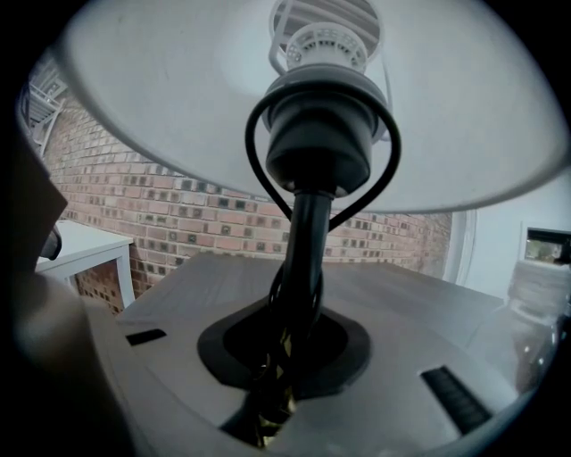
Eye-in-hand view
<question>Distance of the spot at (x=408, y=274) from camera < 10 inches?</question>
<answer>No</answer>
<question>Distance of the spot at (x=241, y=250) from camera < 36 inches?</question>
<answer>Yes</answer>
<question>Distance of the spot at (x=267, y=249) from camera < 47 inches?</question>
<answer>Yes</answer>
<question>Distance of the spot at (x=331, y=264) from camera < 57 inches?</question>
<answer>Yes</answer>
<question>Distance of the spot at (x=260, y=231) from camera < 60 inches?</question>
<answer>Yes</answer>
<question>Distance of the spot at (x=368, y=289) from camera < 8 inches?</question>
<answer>No</answer>
